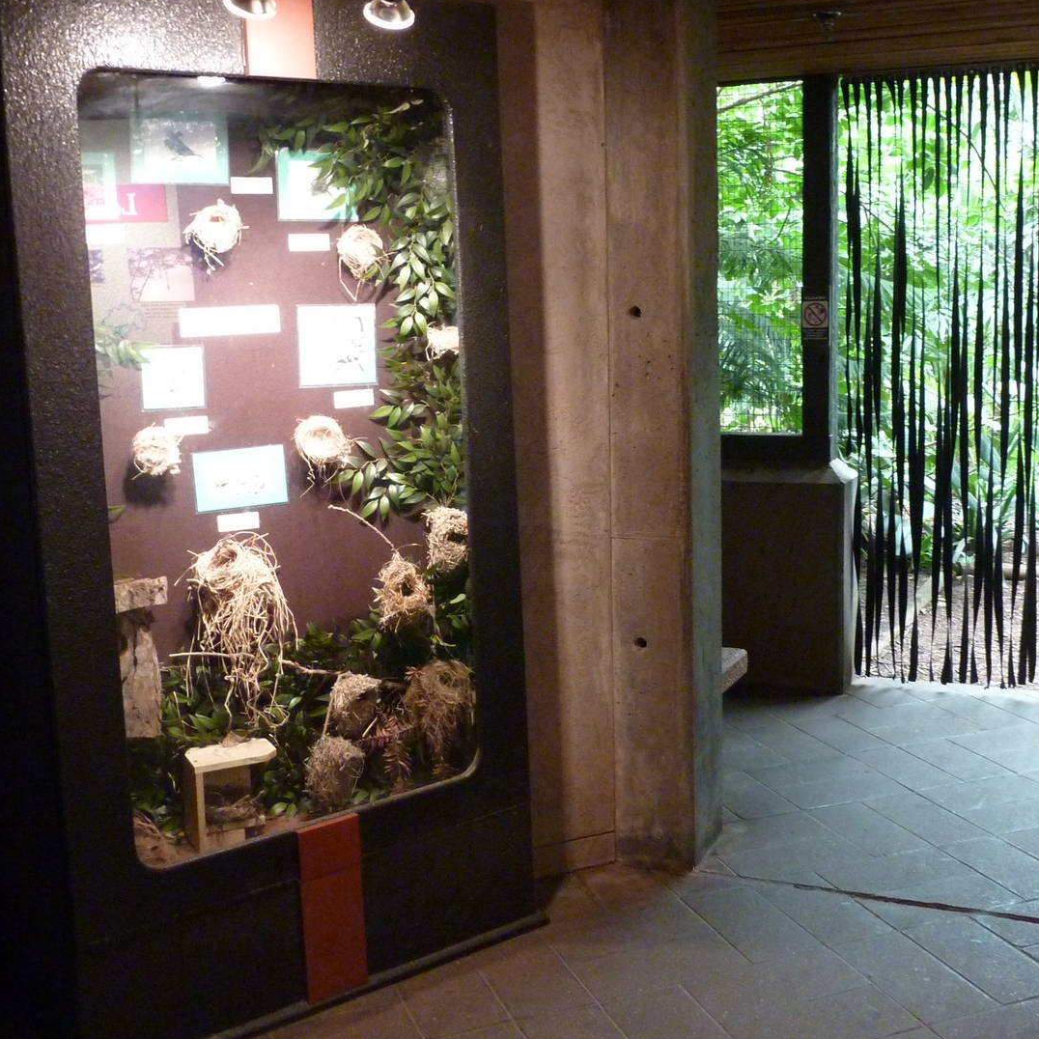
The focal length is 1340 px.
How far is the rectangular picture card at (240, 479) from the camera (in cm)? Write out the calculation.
Opposite edges: (193, 484), (287, 474)
Real size: about 23.0 cm
Size in the image = sqrt((287 - 193)^2 + (484 - 474)^2) = 95 px
Distance = focal length * real size / size in the image = 1340 * 23.0 / 95 = 324.4 cm
